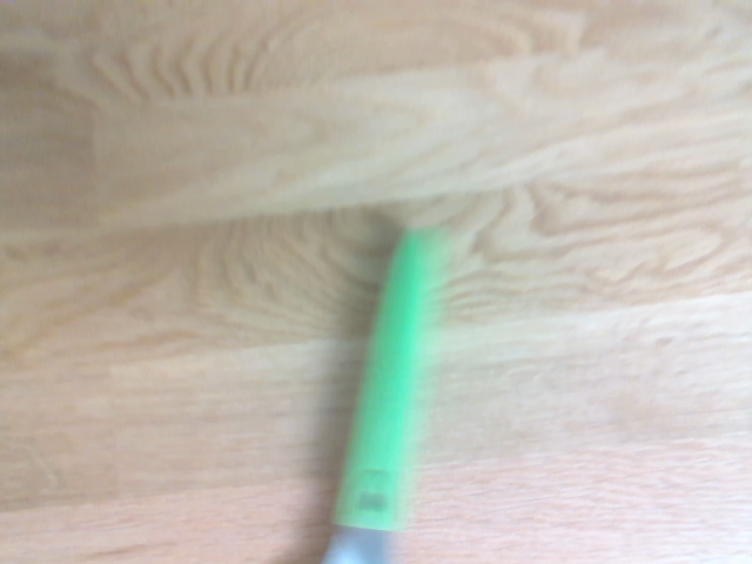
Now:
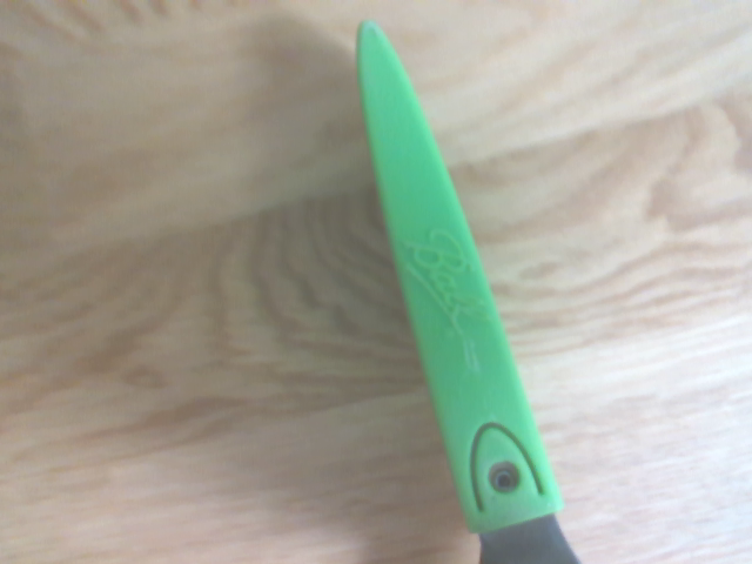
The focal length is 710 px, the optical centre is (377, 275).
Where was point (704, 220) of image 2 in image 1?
[506, 259]
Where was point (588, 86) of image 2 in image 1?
[443, 167]
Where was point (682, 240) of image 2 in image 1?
[490, 269]
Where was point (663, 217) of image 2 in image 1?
[480, 253]
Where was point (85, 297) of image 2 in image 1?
[113, 258]
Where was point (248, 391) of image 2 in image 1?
[205, 330]
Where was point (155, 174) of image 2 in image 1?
[168, 188]
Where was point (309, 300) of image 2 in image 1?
[251, 277]
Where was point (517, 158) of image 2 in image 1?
[394, 205]
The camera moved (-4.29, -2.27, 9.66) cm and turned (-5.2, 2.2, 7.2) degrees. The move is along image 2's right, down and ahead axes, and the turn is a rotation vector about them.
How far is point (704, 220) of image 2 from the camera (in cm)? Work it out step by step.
In image 1: (506, 259)
Lens distortion: small
Without the rotation = (506, 259) rotated by (5.2, -2.2, -7.2) degrees = (472, 180)
Disparity in x = 472 - 704 = -232 px
Pixels from centre = 472 - 377 = 95 px
Depth = (focal length · move right - pixels from centre · move ahead) / disparity = (710 · (-4.29) - 95 · 9.66) / (-232) = (-3045.9 - 917.7) / (-232) = -3963.6 / (-232) = 17.1 cm
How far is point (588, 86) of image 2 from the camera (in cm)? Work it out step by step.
In image 1: (443, 167)
Lens distortion: small
Without the rotation = (443, 167) rotated by (5.2, -2.2, -7.2) degrees = (398, 95)
Disparity in x = 398 - 588 = -190 px
Pixels from centre = 398 - 377 = 21 px
Depth = (focal length · move right - pixels from centre · move ahead) / disparity = (710 · (-4.29) - 21 · 9.66) / (-190) = (-3045.9 - 202.86) / (-190) = -3248.76 / (-190) = 17.1 cm
